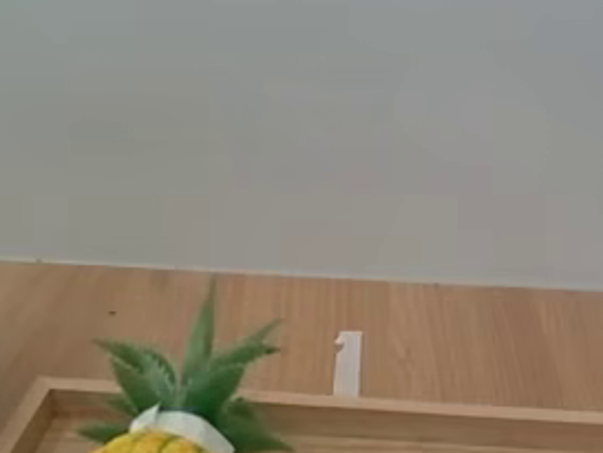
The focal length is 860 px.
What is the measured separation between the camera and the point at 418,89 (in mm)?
452

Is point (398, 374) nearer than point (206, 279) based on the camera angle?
Yes

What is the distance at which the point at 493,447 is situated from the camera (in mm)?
346

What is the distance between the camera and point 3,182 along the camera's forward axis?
498mm

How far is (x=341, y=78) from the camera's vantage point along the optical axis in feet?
1.49

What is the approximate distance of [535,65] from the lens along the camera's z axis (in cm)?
44.1

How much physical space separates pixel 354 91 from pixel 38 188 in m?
0.19

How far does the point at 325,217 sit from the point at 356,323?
6.7 cm

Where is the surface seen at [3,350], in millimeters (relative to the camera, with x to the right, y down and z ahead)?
(-147, 62, 428)

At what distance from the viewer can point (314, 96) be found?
459mm

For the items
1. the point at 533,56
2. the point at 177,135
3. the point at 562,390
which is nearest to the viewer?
the point at 562,390

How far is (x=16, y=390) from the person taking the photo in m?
0.40

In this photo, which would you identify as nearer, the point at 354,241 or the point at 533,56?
the point at 533,56

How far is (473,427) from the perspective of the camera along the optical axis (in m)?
0.34

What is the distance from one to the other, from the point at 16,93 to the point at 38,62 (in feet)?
0.07

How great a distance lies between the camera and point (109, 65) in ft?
1.52

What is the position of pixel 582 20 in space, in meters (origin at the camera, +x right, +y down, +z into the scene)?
(0.140, -0.102, 0.430)

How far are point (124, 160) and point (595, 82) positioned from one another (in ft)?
0.84

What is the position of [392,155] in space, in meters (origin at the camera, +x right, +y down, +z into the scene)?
(0.050, -0.038, 0.469)

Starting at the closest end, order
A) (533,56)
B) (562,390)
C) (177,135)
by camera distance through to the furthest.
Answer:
1. (562,390)
2. (533,56)
3. (177,135)

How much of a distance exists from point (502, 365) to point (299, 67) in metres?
0.18

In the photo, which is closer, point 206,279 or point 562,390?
point 562,390

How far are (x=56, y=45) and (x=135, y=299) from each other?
0.14 metres
